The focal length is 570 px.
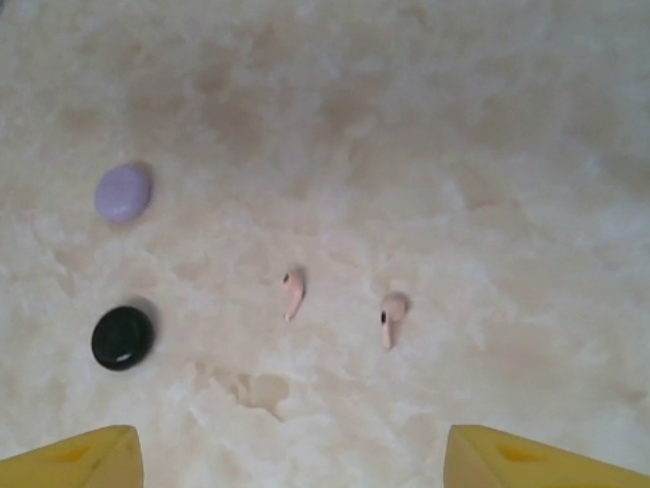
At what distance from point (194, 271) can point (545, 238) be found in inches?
9.80

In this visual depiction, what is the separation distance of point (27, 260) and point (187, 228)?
16.5 centimetres

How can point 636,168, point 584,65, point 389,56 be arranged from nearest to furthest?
point 636,168 → point 584,65 → point 389,56

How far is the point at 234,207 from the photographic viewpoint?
43.9 cm

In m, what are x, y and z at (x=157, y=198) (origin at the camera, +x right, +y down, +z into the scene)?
(-0.141, -0.038, 0.467)

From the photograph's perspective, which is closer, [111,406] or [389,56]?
[111,406]

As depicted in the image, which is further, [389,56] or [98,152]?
[98,152]

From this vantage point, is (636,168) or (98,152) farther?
(98,152)

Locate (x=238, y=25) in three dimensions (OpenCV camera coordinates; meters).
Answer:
(-0.078, -0.199, 0.506)

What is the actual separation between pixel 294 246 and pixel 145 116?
0.678 feet

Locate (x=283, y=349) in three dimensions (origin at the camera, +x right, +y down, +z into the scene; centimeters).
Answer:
(-2.9, 7.2, 38.6)

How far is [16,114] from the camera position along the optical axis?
568mm

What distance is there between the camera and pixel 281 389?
0.375 metres

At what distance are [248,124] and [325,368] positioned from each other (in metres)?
0.211

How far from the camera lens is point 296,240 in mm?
411

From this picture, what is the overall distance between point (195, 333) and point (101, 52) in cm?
32.7

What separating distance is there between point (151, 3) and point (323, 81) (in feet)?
0.764

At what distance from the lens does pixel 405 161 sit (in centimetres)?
40.6

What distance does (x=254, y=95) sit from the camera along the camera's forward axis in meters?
0.472

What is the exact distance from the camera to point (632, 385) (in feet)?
1.035

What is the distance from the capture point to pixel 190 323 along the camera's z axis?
415 mm

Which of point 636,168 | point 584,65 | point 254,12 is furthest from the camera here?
point 254,12

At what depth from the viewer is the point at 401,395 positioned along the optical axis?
35.1 cm
